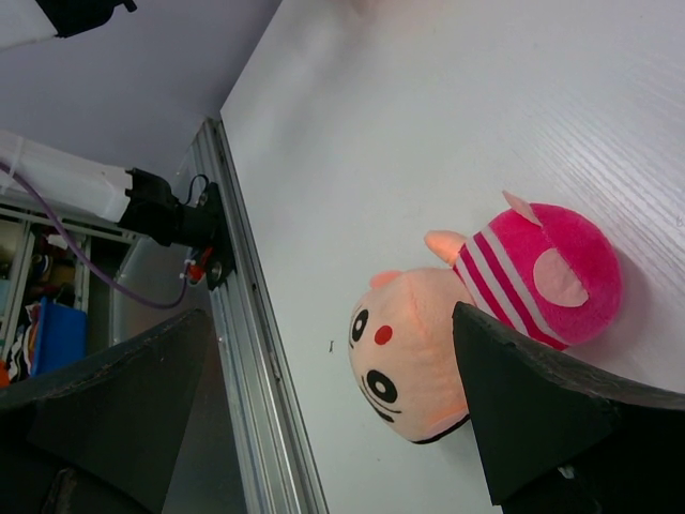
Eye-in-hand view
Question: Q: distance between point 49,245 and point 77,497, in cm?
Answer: 282.6

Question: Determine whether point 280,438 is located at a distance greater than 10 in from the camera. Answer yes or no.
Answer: Yes.

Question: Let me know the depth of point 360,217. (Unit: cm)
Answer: 43.2

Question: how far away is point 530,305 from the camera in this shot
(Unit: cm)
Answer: 21.9

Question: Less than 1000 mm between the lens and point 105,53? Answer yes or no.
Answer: Yes.

